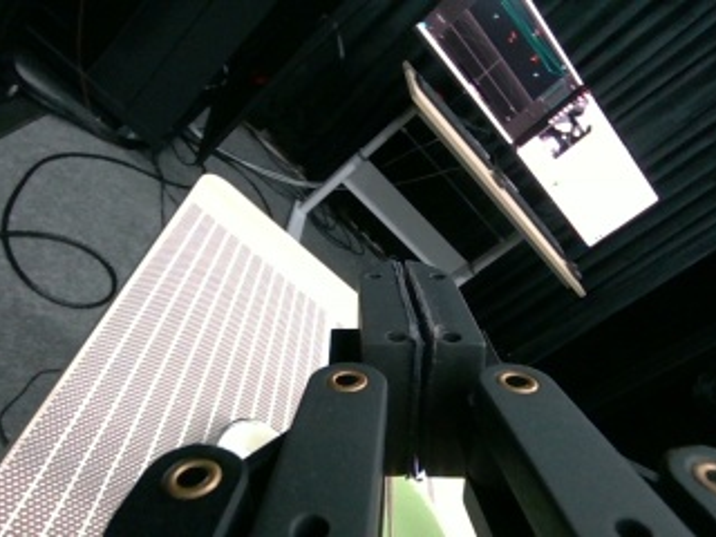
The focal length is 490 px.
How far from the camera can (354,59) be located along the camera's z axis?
2.14 m

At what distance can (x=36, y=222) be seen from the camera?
111.5 centimetres

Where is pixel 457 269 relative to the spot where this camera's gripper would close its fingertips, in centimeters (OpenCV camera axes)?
(45.4, -0.2, 215.6)

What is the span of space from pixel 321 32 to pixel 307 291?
3.513 feet

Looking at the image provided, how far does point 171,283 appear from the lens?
0.32 m

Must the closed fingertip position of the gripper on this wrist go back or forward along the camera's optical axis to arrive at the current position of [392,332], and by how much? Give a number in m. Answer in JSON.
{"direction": "back", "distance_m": 0.031}

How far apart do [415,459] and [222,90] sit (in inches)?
73.52

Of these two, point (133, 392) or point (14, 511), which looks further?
point (133, 392)

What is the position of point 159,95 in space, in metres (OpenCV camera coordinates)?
(-0.587, -0.514, 1.433)

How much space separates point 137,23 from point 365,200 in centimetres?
109.6

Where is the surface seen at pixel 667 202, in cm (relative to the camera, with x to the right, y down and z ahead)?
(152.8, -32.5, 238.1)

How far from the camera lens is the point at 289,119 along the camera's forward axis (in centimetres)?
230.9

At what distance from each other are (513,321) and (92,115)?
2246mm

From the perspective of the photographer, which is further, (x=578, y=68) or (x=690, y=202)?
(x=690, y=202)

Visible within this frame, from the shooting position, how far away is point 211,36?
1346 millimetres

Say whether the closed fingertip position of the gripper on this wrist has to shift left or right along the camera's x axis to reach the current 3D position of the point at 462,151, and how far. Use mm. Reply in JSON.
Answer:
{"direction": "right", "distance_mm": 328}

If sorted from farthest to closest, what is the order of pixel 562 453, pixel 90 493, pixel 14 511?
pixel 90 493 > pixel 14 511 > pixel 562 453

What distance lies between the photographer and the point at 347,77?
2186mm

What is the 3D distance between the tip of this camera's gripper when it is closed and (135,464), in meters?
0.18

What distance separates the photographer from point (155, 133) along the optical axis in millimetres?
1496

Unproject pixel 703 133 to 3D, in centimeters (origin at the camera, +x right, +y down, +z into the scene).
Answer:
(159.0, -62.3, 221.8)

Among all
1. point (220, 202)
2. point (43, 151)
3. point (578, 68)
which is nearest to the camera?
point (220, 202)

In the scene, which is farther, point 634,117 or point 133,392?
point 634,117

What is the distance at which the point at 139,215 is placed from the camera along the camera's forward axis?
139.0 cm

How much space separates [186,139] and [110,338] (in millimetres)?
1727

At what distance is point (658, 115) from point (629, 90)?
187mm

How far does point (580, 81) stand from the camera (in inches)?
72.04
